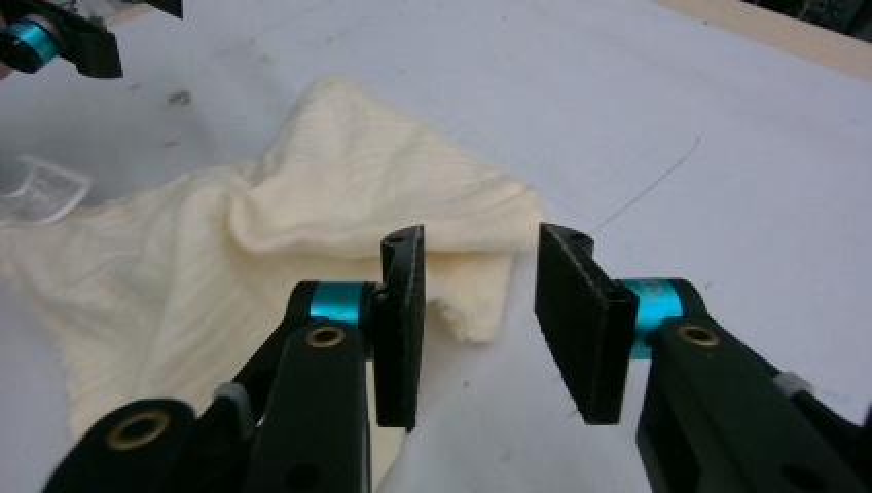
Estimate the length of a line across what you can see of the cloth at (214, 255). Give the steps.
Physical size ≈ 27.1 cm
Edge pixels: (28, 300), (517, 182)
Size in pixels = sqrt((517 - 28)^2 + (300 - 182)^2) = 503 px
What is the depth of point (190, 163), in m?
0.295
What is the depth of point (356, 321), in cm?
7.6
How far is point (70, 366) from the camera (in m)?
0.215
